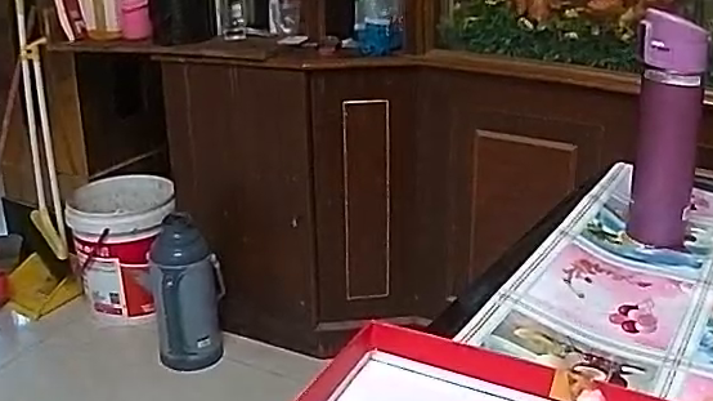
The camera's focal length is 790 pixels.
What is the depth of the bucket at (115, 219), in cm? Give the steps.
Real span ≈ 38.8 cm
Edges: (101, 316), (125, 175)
Apparent span = √((125 - 101)² + (316 - 175)²) = 143 px
Depth = focal length × real span / apparent span = 790 × 38.8 / 143 = 214.3 cm
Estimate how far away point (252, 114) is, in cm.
173.4
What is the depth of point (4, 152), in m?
2.286
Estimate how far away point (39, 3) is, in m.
1.994
